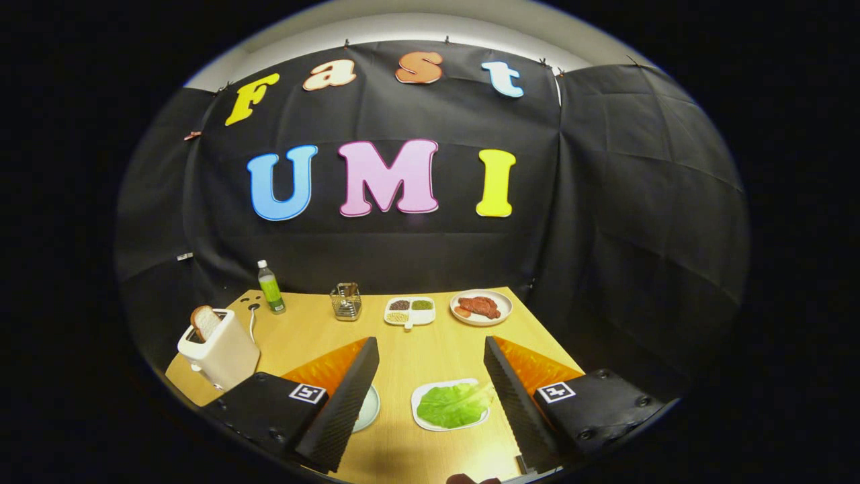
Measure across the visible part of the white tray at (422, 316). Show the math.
Physical size ~ 16.2 cm
Edge pixels: (384, 313), (435, 313)
Size in the image = 435 - 384 = 51 px
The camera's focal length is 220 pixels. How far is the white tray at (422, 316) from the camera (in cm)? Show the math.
Depth = focal length * physical size / size in the image = 220 * 16.2 / 51 = 69.9 cm
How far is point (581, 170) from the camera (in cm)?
77.5
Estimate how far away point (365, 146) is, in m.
0.690
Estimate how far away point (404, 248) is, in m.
0.836
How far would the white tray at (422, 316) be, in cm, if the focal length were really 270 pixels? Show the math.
Depth = focal length * physical size / size in the image = 270 * 16.2 / 51 = 85.8 cm
